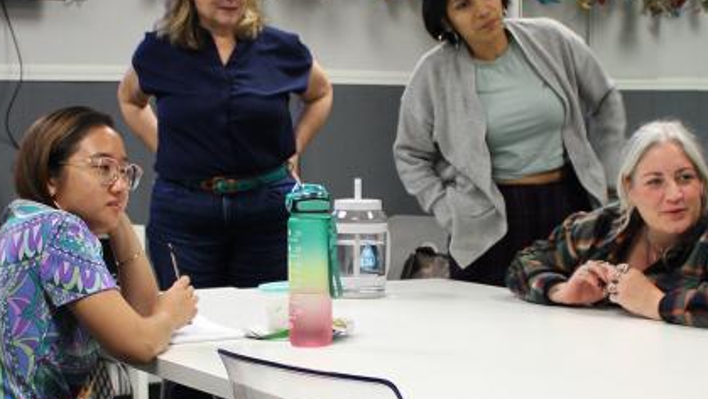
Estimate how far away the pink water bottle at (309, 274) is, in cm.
242.8
